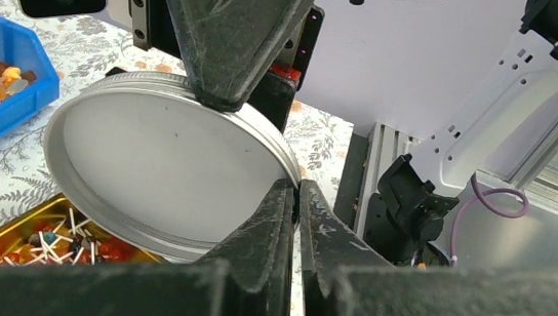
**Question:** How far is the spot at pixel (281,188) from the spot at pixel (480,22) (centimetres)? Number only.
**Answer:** 69.9

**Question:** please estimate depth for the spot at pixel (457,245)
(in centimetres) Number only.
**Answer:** 66.8

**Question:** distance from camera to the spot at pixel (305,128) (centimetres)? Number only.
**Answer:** 78.3

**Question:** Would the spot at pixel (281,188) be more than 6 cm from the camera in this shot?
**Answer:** yes

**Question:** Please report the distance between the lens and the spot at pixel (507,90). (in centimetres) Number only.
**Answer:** 43.8

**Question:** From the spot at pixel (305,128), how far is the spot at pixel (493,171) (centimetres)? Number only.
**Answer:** 40.0

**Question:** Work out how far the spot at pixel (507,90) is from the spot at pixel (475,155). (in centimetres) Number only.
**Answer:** 7.9

